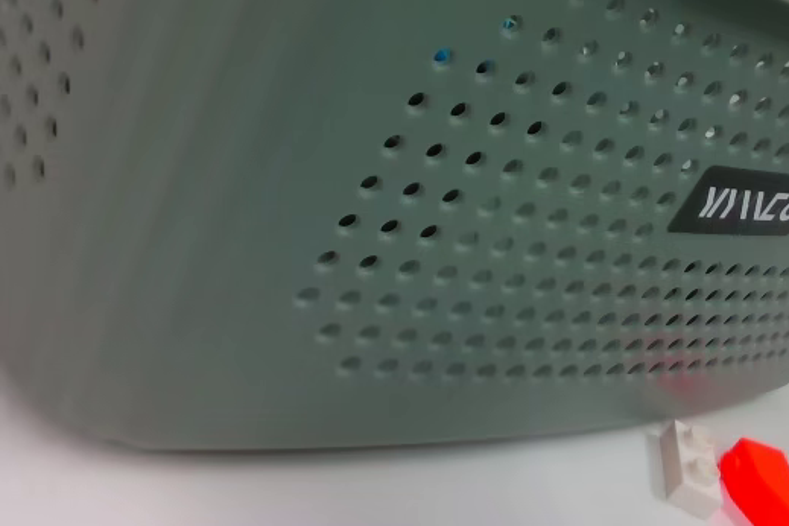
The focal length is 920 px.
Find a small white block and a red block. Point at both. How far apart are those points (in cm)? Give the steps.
Small white block: at (686, 468), depth ≈ 30.7 cm
Red block: at (766, 491), depth ≈ 31.5 cm
Difference across the image ≈ 3.1 cm
Depth difference = 31.5 - 30.7 = 0.8 cm
Total distance = √(difference across the image² + depth difference²) = √(3.1² + 0.8²) = 3.2 cm
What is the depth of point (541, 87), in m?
0.18
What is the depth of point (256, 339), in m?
0.20
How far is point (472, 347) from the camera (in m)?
0.23
